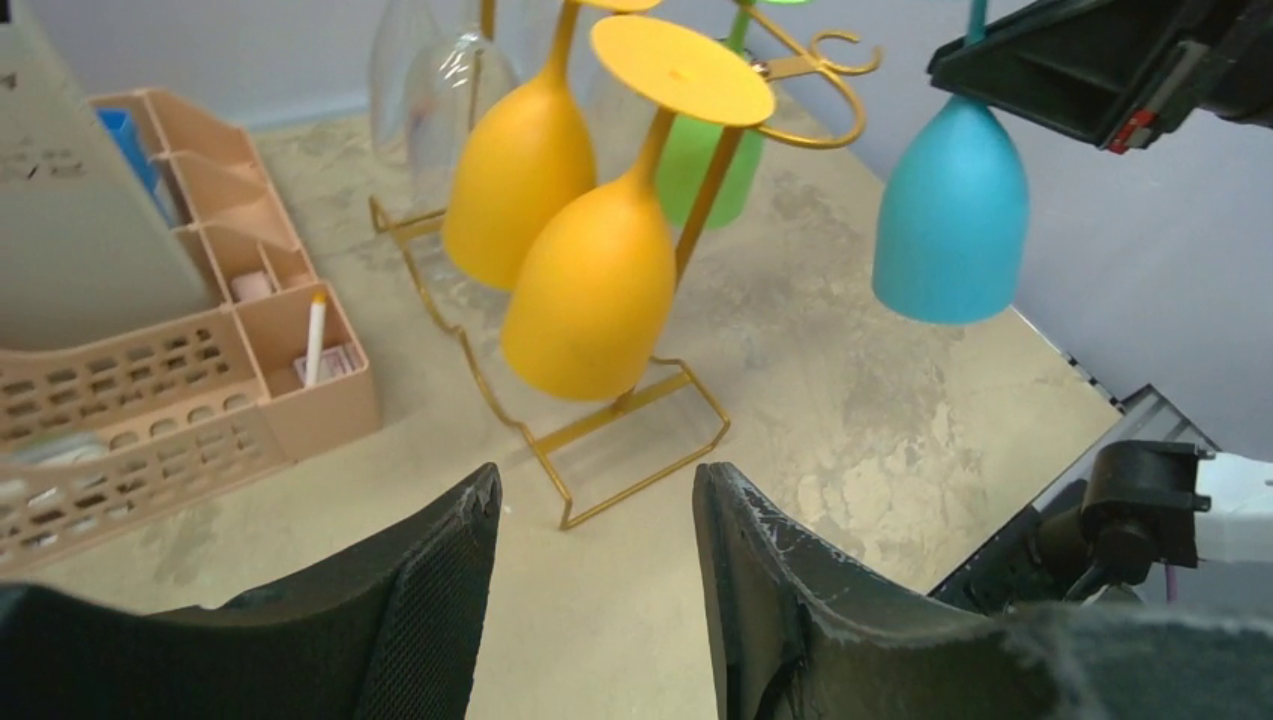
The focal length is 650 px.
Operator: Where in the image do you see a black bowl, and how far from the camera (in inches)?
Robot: No black bowl in this image
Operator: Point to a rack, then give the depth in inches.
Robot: [598, 504], 19.8 in
